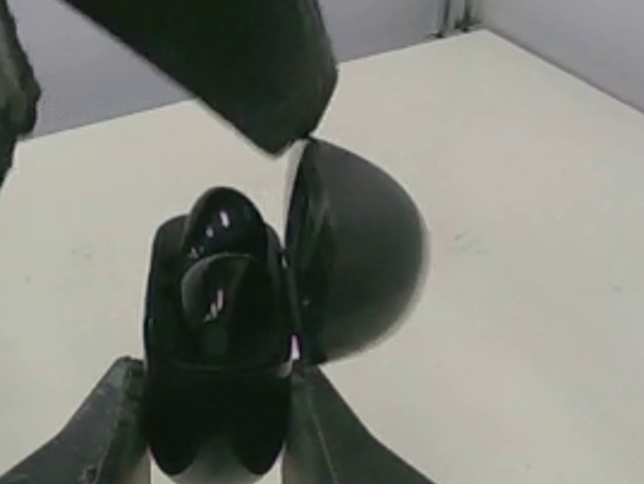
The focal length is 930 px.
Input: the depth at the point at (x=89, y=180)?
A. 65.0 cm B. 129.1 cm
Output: A. 65.0 cm
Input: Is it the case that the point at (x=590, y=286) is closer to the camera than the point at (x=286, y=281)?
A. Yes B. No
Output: B. No
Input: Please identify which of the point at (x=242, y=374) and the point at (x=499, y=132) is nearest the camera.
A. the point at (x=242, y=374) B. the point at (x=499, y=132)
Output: A. the point at (x=242, y=374)
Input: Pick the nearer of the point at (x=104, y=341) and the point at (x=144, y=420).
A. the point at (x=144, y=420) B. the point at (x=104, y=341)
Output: A. the point at (x=144, y=420)
